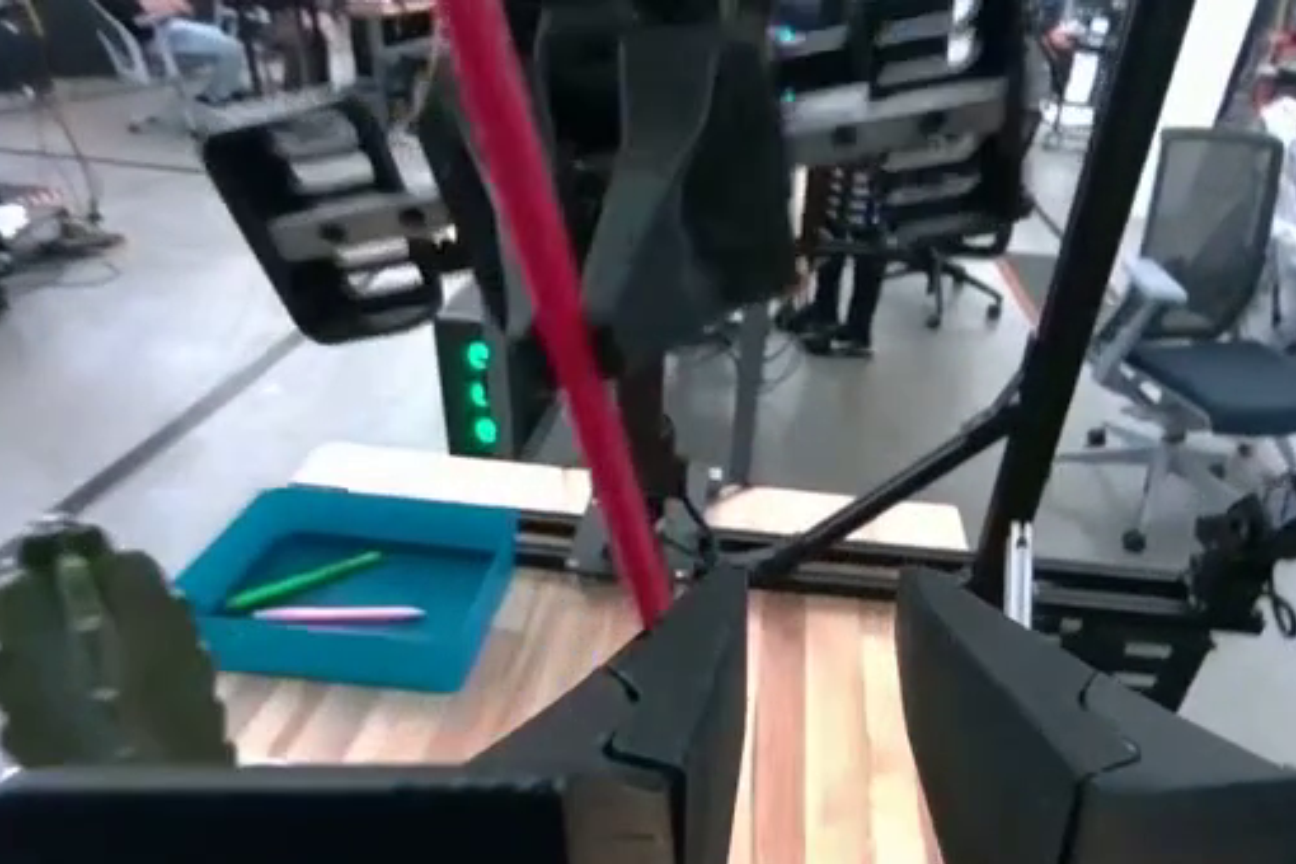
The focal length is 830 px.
Tell me how wide the blue bin at (x=306, y=524) is. Report lengths in centimetres. Reply in plain English.
=> Width-wise, the blue bin at (x=306, y=524) comes in at 27 cm.
